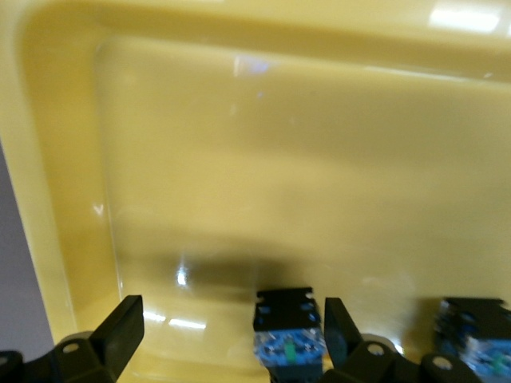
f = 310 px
<question>Left or right: where is the black-bodied button at (x=287, y=327) relative to the jaws?
(a) left
(b) right</question>
<answer>(b) right</answer>
<question>Tell me how the hand must move, in its own frame, to be at the yellow tray at (x=239, y=159).
(a) right 2 mm, then up 77 mm, then back 10 mm
(b) right 2 mm, then down 77 mm, then back 10 mm</question>
<answer>(a) right 2 mm, then up 77 mm, then back 10 mm</answer>
<question>What's the range from the camera to the black-bodied button at (x=287, y=327)?
(a) 513 mm
(b) 153 mm
(c) 280 mm
(d) 941 mm</question>
<answer>(b) 153 mm</answer>
